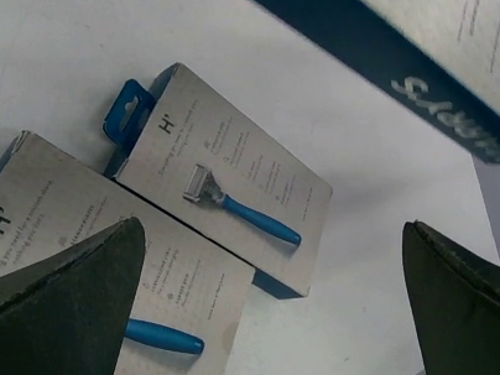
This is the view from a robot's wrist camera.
(1) Euclidean distance, fingertips → the blue razor at [203, 188]? (in cm) Answer in a sentence.
Solution: The blue razor at [203, 188] is located 22.0 centimetres from the end effector's fingertips.
